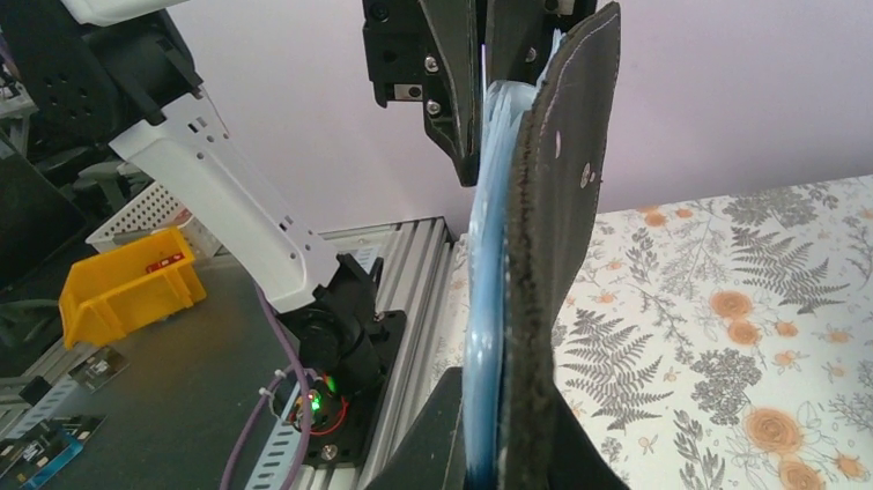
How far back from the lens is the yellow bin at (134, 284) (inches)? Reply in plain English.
The yellow bin at (134, 284) has a depth from the camera of 26.8 inches.
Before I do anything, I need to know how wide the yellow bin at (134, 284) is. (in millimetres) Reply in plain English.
The breadth of the yellow bin at (134, 284) is about 190 millimetres.
